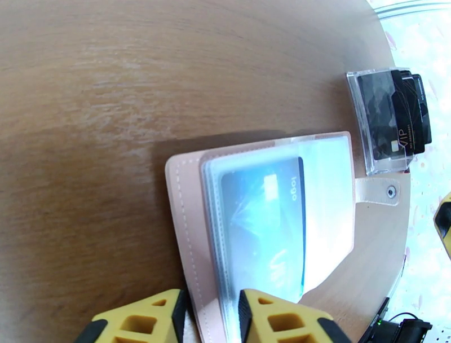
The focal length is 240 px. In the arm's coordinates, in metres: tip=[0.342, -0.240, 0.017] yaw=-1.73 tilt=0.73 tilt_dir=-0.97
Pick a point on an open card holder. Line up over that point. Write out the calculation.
Open card holder: pixel (183, 214)
Where the gripper would land: (220, 294)
Offset right in the image ~ -0.015 m
Offset up in the image ~ 0.035 m
Image right, in the arm's axes = (cos(yaw), sin(yaw)) = (cos(-1.73), sin(-1.73)) = (-0.159, -0.987)
Image up, in the arm's axes = (-sin(yaw), cos(yaw)) = (0.987, -0.159)
Move = offset right * image right + offset up * image up = -0.015 * (-0.159, -0.987) + 0.035 * (0.987, -0.159) = (0.037, 0.009) m
Goal = tip + move = (0.342, -0.240) + (0.037, 0.009) = (0.379, -0.231) m
Length of the move = sqrt(0.037**2 + 0.009**2) = 0.038 m
Already lined up (within 0.02 m)? 0.038 >= 0.02, so no
